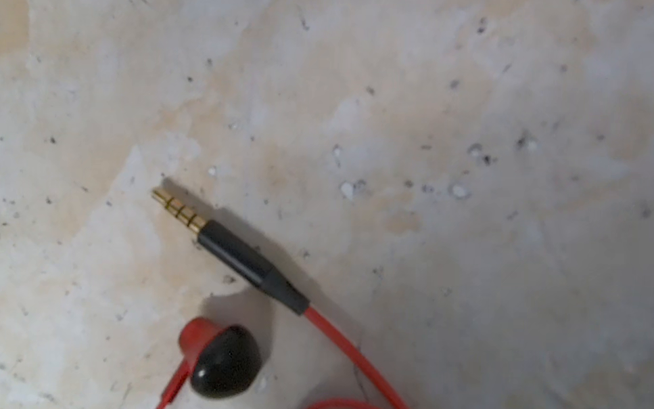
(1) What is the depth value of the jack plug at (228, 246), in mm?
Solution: Its depth is about 91 millimeters.
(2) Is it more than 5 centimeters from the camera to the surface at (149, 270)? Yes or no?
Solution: Yes.
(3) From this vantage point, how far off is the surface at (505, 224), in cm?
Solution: Its depth is about 9.1 centimeters.
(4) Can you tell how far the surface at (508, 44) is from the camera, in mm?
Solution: Its depth is about 92 millimeters.
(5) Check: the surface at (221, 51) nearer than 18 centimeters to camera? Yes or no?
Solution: Yes.
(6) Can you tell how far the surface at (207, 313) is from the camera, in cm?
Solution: Maybe 9.6 centimeters.
